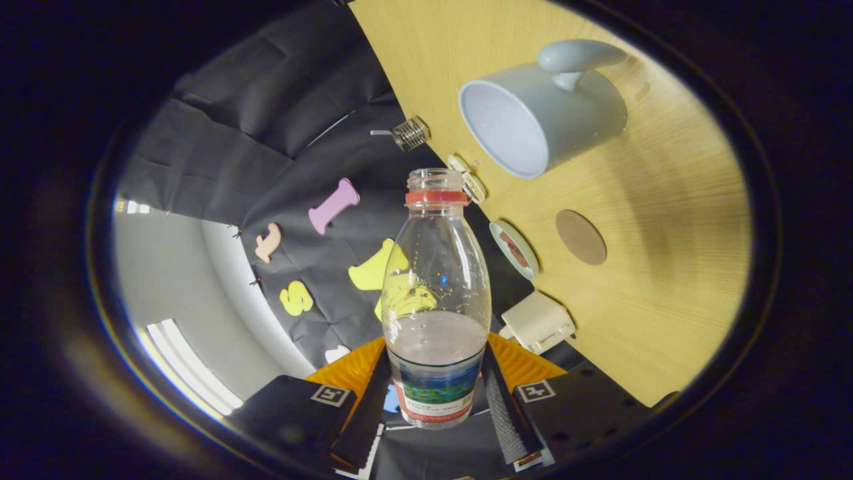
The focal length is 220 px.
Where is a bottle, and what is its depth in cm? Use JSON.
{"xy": [436, 294], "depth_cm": 9.6}
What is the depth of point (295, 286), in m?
1.034
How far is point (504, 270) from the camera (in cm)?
76.8
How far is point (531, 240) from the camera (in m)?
0.507
